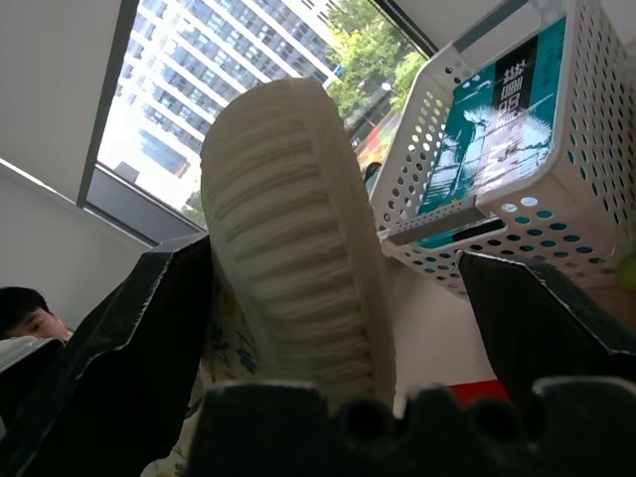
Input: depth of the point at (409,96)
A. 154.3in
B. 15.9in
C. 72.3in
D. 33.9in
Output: B
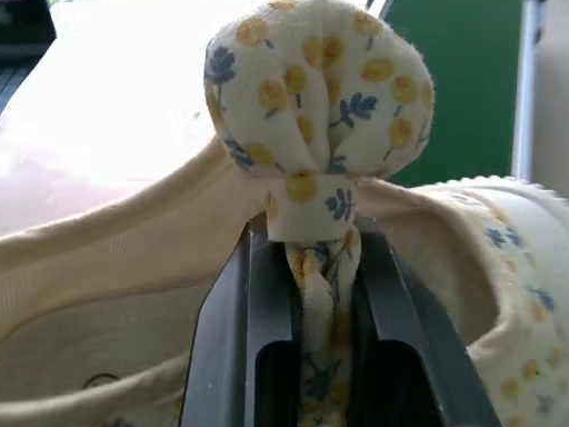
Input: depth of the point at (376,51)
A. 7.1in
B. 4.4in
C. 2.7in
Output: C
